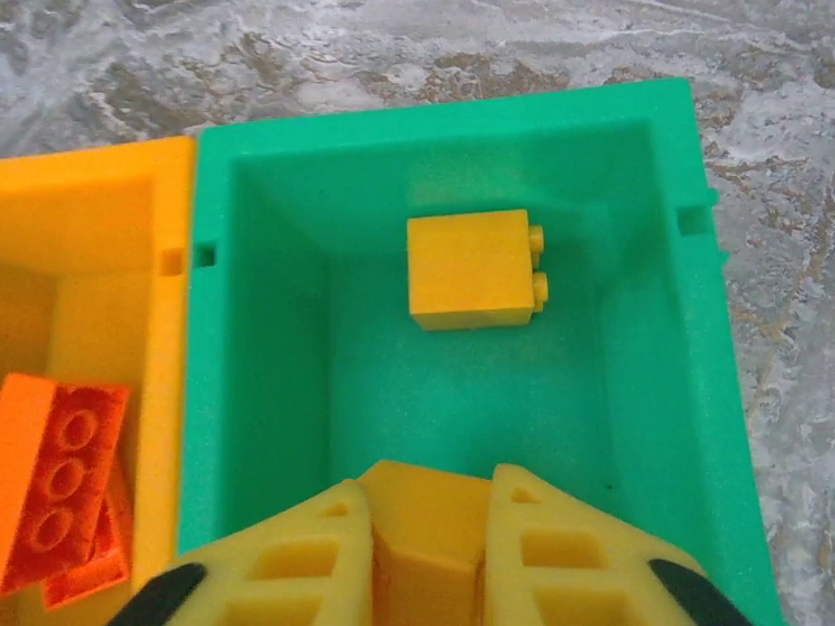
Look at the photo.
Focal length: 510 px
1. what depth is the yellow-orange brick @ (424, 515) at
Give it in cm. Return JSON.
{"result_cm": 8.2}
